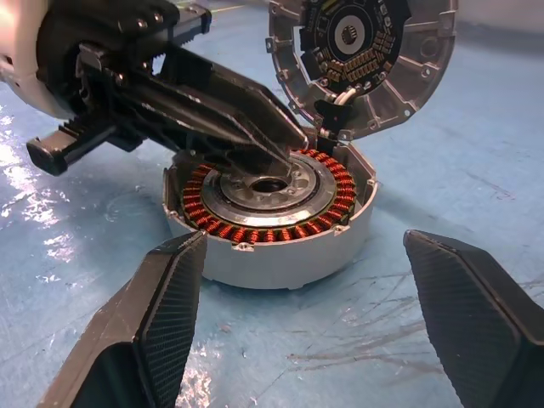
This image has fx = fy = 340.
> For point (516,160) and point (252,348), whose distance to the camera is larger?
point (516,160)
> which one is more distant point (490,114) or point (275,240)
point (490,114)
> From the camera, how far is point (22,55)? Measure in cm.
13.4
> If I'm looking through this camera, how far away is point (265,342)? Measure in cm.
12.9
